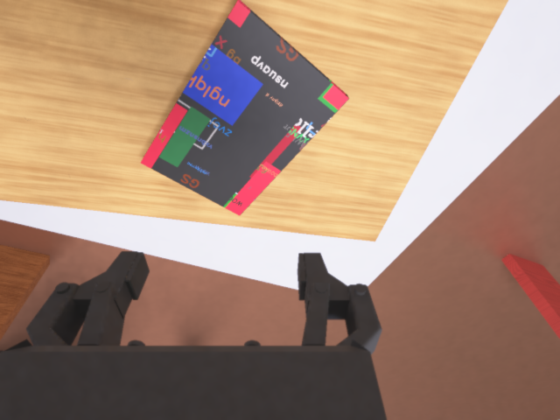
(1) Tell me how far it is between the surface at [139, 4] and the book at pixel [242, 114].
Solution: 11.4 centimetres.
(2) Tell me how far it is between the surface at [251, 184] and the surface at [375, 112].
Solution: 14.7 centimetres.
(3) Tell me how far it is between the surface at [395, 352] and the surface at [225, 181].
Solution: 240.7 centimetres.
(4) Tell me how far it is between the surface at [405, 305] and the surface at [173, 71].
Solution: 197.3 centimetres.
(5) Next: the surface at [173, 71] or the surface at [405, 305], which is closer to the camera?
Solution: The surface at [173, 71].
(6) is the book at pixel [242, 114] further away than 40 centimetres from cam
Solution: Nope.
